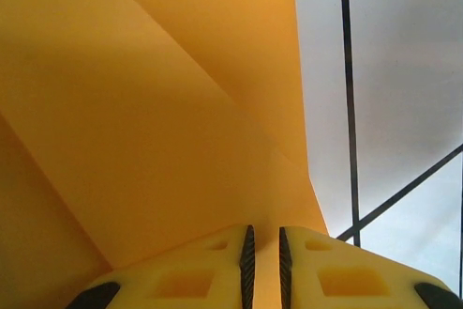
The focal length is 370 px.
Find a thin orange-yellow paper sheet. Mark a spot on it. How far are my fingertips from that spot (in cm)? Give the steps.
Where the fingertips would meet: pixel (266, 242), depth ≈ 9.4 cm
Thin orange-yellow paper sheet: pixel (155, 161), depth ≈ 7.5 cm
Forward = object depth - fingertip depth = 7.5 - 9.4 = -1.9 cm
Right of the fingertips ≈ -2.3 cm
Down from the fingertips ≈ -2.3 cm
Distance = √(forward² + right² + down²) = √((-1.9)² + (-2.3)² + (-2.3)²) = 3.8 cm
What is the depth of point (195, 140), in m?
0.08
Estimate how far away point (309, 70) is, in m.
0.11
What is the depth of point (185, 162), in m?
0.08
